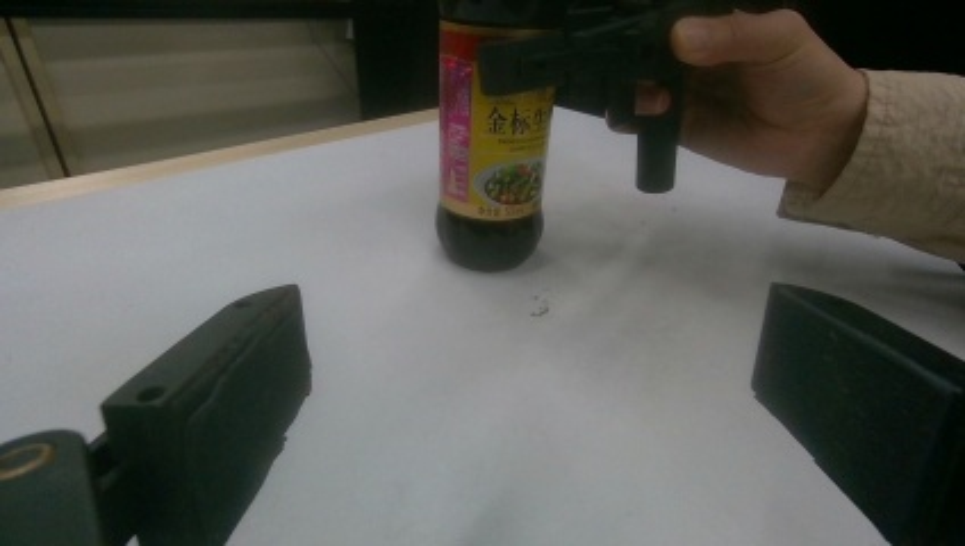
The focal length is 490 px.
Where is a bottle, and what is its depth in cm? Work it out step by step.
Position in the image: (495, 128)
Edges: (439, 133), (546, 135)
Size in pixels = √((546 - 439)² + (135 - 133)²) = 107 px
Physical size ≈ 5.7 cm
Depth = focal length × physical size / size in pixels = 490 × 5.7 / 107 = 26.1 cm
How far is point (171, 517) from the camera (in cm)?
6.0
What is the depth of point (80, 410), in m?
0.186
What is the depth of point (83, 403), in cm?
18.9
